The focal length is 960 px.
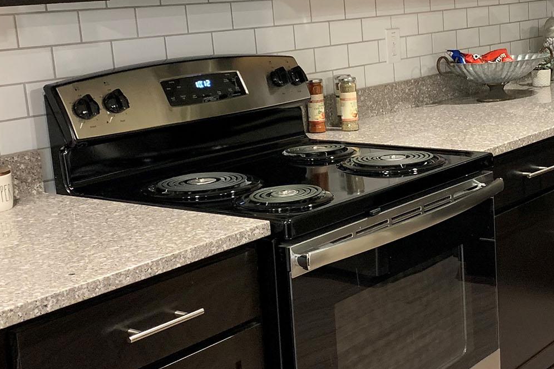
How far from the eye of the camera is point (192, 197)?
2187 millimetres

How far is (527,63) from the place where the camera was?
338 cm

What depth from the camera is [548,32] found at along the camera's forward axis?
406 centimetres

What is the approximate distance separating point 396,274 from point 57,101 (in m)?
0.88

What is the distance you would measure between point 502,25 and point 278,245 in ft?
7.63

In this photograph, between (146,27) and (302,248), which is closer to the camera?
(302,248)

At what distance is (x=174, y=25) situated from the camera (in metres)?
2.63

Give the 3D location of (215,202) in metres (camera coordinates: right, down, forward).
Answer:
(-0.13, 0.04, 2.15)

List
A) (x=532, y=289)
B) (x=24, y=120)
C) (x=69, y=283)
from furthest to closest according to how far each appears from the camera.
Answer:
1. (x=532, y=289)
2. (x=24, y=120)
3. (x=69, y=283)

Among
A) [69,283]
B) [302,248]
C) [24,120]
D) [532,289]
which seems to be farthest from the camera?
[532,289]

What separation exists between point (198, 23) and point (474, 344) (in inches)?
45.4

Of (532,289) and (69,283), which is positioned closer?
(69,283)

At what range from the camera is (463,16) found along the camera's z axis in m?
3.67

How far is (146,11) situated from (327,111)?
77 cm

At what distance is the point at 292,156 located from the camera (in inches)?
102

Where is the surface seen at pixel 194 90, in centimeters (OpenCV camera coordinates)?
(-21, -25, 257)

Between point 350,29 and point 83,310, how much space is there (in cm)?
180

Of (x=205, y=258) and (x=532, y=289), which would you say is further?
(x=532, y=289)

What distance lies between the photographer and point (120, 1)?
98.4 inches

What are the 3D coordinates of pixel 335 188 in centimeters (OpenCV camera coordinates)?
(13, 1, 219)

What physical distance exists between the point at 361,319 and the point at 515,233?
2.70 ft

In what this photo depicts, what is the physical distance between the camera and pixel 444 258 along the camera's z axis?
91.3 inches

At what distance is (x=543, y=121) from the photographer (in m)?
2.90
